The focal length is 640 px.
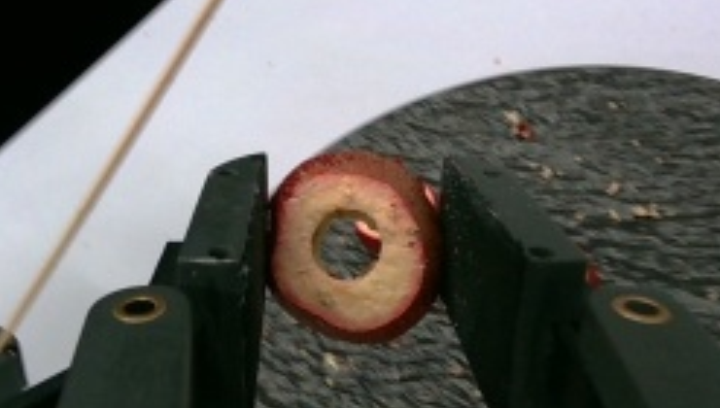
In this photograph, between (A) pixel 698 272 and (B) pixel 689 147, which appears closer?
(A) pixel 698 272

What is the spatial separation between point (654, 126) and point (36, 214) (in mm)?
337

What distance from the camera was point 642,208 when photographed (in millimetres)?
191

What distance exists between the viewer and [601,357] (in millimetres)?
67

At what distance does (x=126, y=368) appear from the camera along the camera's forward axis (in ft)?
0.20

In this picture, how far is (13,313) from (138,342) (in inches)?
11.67

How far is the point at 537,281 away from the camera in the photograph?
75 mm

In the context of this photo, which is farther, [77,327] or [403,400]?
[77,327]

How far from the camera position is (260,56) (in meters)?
0.39

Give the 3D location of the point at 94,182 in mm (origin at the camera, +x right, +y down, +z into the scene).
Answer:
(-160, -13, 369)

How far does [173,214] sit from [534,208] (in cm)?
25.3

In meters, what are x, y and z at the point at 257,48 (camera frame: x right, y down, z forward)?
(-0.066, -0.100, 0.396)

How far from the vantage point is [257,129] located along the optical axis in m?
0.33

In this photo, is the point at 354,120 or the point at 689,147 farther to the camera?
the point at 354,120

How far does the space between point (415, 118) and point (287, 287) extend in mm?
157

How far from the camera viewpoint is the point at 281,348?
210 mm

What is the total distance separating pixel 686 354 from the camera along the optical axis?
0.07m
